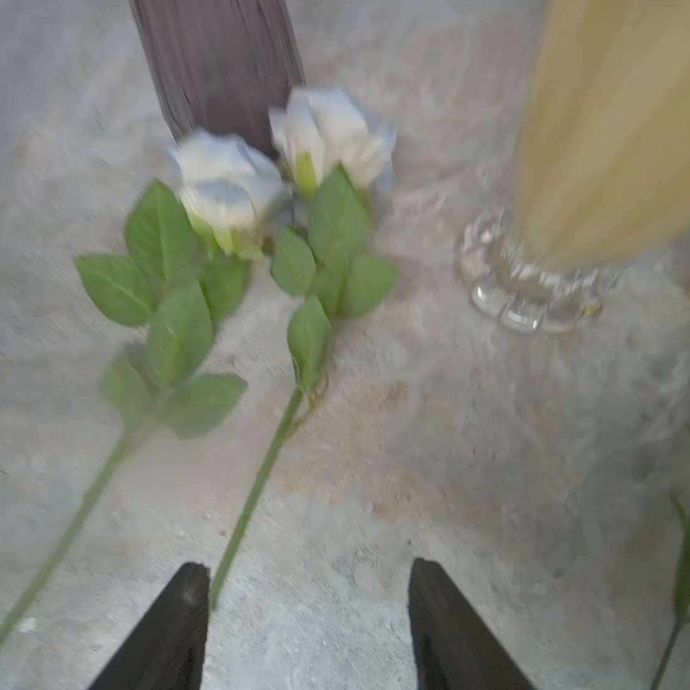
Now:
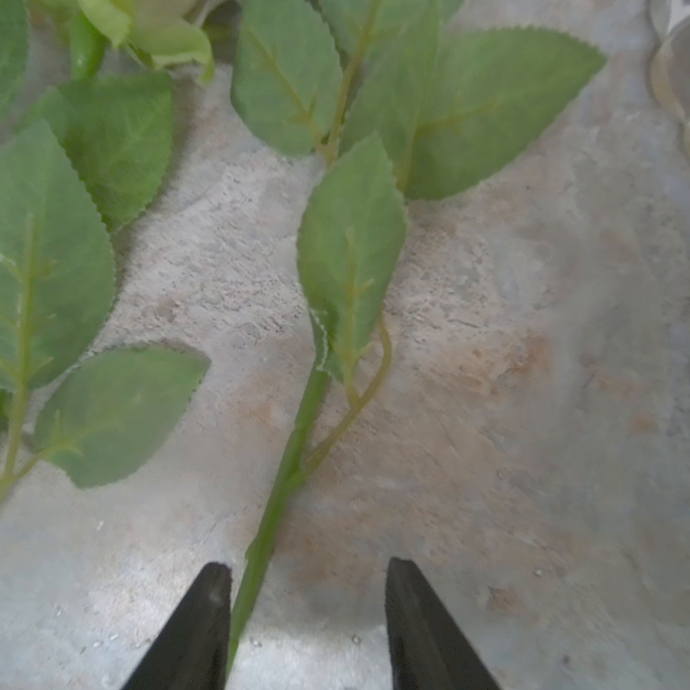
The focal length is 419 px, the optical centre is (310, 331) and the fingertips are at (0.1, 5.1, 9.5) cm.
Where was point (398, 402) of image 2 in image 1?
[334, 409]
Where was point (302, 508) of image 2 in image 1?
[284, 456]
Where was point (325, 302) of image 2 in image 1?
[298, 355]
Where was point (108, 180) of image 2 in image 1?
[214, 302]
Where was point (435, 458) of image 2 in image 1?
[350, 436]
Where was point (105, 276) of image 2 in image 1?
[207, 341]
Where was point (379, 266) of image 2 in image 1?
[318, 339]
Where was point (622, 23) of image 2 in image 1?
[446, 249]
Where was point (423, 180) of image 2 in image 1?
[346, 310]
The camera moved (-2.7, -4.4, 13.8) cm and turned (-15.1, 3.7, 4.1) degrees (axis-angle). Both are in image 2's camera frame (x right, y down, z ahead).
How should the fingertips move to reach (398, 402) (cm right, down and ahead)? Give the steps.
In image 1: (334, 409)
Lens distortion: small
Corrected for the turn = (334, 409) rotated by (15.1, -3.7, -4.1) degrees = (308, 297)
Parallax in y = 297 - 402 = -105 px
Pixels from centre = 297 - 331 = -34 px
Depth = (focal length * move down - pixels from centre * move ahead) / parallax = (419 * (-4.4) - (-34) * 13.8) / (-105) = (-1843.6 - (-469.2)) / (-105) = -1374.4 / (-105) = 13.1 cm
Right of the camera: about 2.7 cm
Down from the camera: about 2.0 cm
Offset = (right, down, depth) - fingertips = (2.7, 2.0, 13.1) - (0.1, 5.1, 9.5) = (2.6, -3.1, 3.6) cm
Between the fingers? no
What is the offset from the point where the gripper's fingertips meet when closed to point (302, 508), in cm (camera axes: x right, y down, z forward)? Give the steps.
In image 1: (284, 456)
Lens distortion: small
Corrected for the turn = (284, 456) rotated by (15.1, -3.7, -4.1) degrees = (263, 345)
Parallax in y = 345 - 508 = -163 px
Pixels from centre = 345 - 331 = 14 px
Depth = (focal length * move down - pixels from centre * move ahead) / parallax = (419 * (-4.4) - 14 * 13.8) / (-163) = (-1843.6 - 193.2) / (-163) = -2036.8 / (-163) = 12.5 cm
Right of the camera: about -0.2 cm
Down from the camera: about 4.9 cm
Offset = (right, down, depth) - fingertips = (-0.2, 4.9, 12.5) - (0.1, 5.1, 9.5) = (-0.3, -0.2, 3.0) cm
Between the fingers? no
